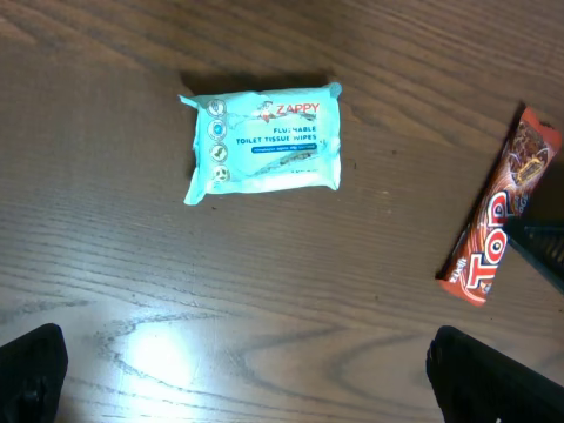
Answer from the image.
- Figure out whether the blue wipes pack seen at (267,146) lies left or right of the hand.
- Right.
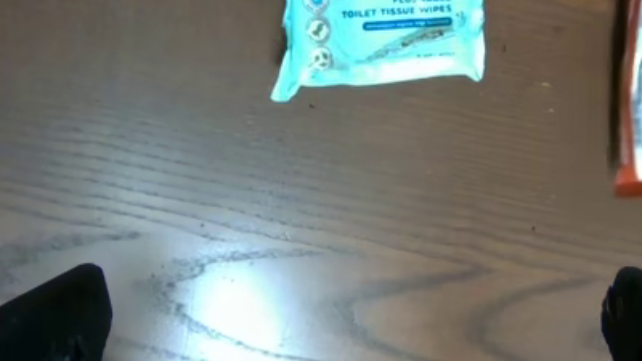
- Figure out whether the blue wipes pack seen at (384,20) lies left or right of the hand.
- Right.
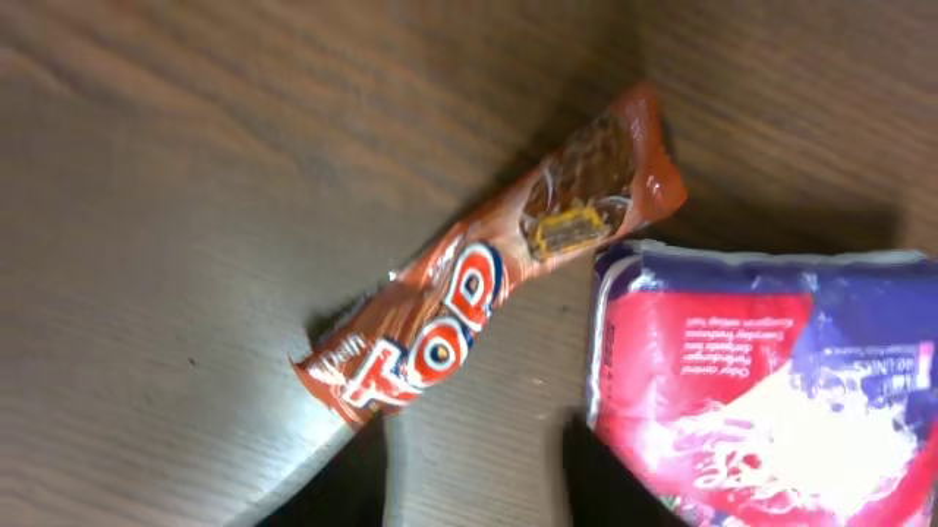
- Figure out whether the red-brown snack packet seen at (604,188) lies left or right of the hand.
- Right.
